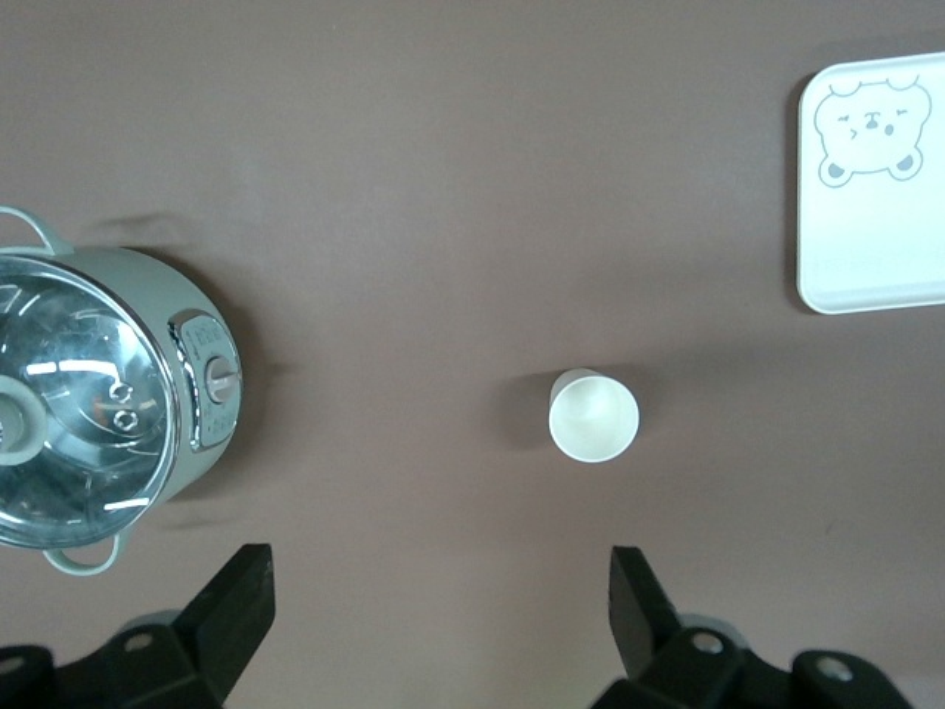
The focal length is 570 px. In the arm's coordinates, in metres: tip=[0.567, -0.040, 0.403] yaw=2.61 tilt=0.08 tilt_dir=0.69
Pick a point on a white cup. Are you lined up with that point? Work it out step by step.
White cup: pixel (606, 421)
Where the gripper would land: (477, 357)
Gap right in the image ~ 0.117 m
Gap up in the image ~ -0.052 m
Image right, in the arm's axes = (cos(yaw), sin(yaw)) = (cos(2.61), sin(2.61)) = (-0.862, 0.507)
Image up, in the arm's axes = (-sin(yaw), cos(yaw)) = (-0.507, -0.862)
Move = gap right * image right + gap up * image up = 0.117 * (-0.862, 0.507) + (-0.052) * (-0.507, -0.862) = (-0.074, 0.104) m
New position = tip + move = (0.567, -0.040) + (-0.074, 0.104) = (0.493, 0.064) m
Length of the move = sqrt((-0.074)**2 + 0.104**2) = 0.128 m
Lined up (within 0.02 m)? 0.128 >= 0.02, so no
